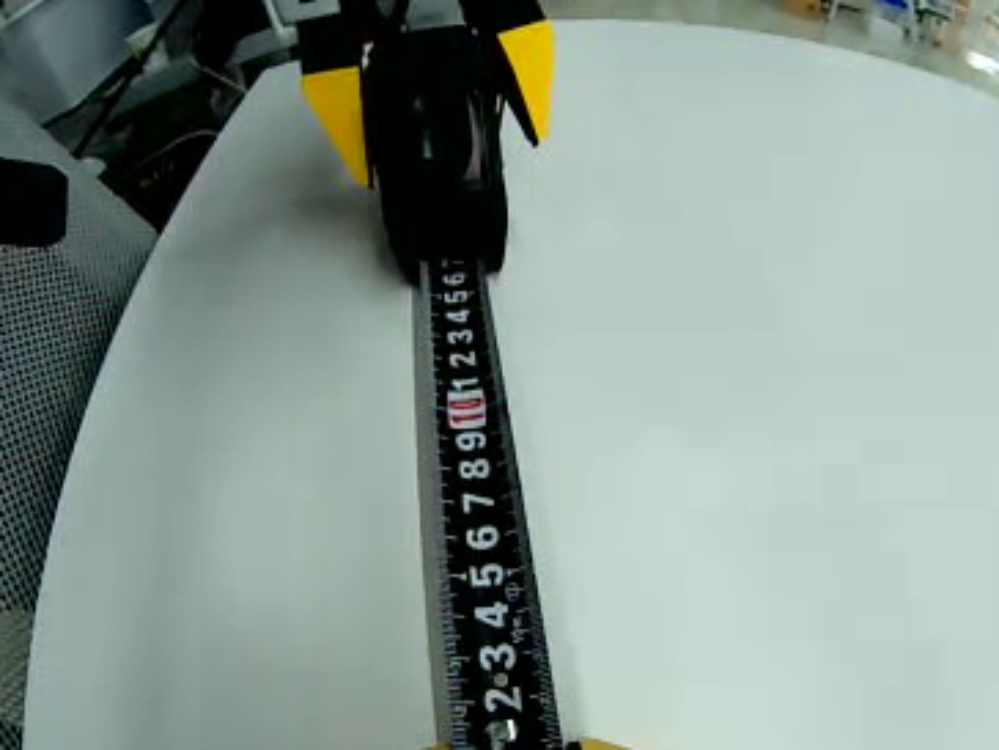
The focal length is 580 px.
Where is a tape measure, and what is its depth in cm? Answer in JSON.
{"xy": [503, 729], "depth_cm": 11.2}
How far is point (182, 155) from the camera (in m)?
0.643
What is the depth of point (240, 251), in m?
0.223
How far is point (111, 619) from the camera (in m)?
0.139
